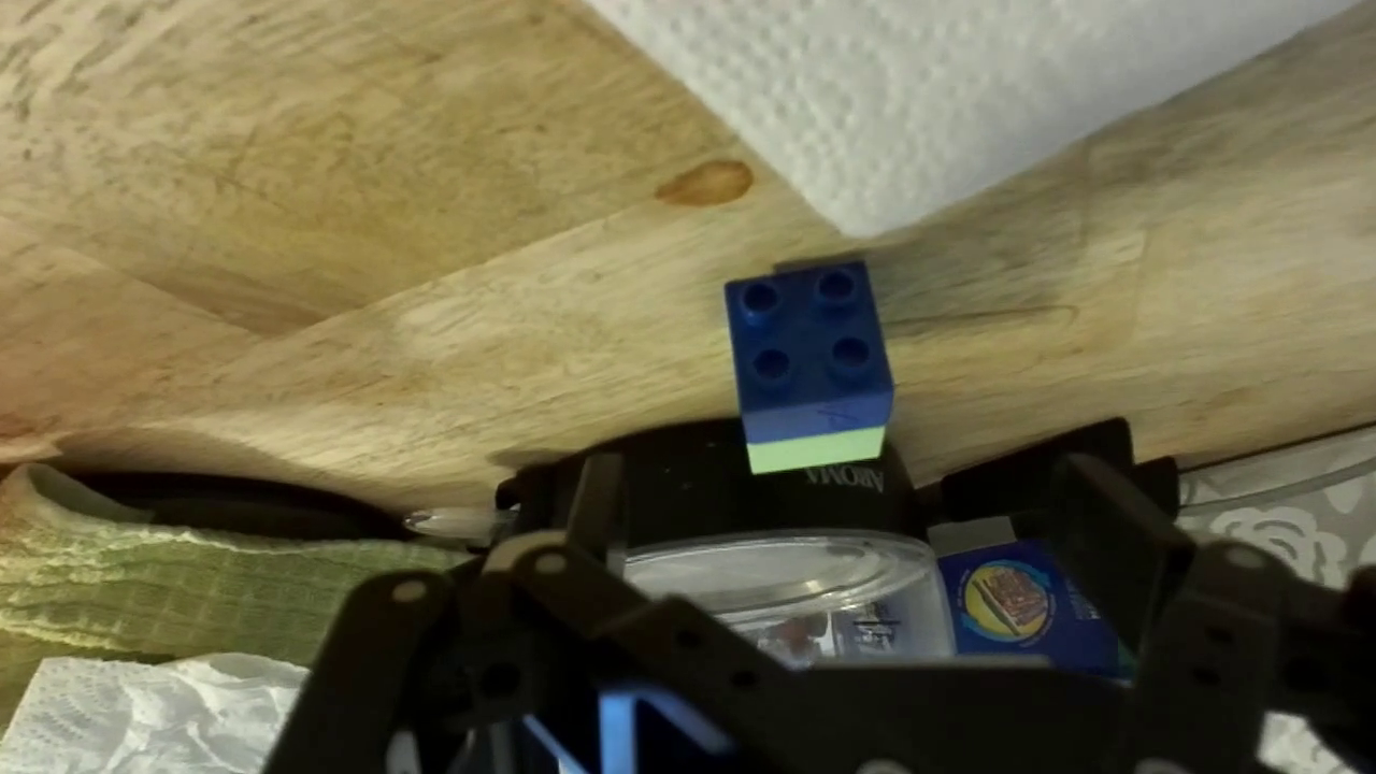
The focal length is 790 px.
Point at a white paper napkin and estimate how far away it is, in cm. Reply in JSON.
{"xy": [946, 85], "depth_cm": 11.8}
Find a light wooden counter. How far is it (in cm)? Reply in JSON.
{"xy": [376, 182], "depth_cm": 13.4}
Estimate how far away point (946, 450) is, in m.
0.301
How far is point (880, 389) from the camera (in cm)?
16.3
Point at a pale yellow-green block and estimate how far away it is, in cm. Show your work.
Location: (817, 450)
Endpoints: (749, 460), (882, 441)
Span in the image = √((882 - 749)² + (460 - 441)²) = 134 px
Real span ≈ 3.2 cm
Depth = focal length × real span / span in the image = 790 × 3.2 / 134 = 18.9 cm
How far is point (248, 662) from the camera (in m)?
0.259
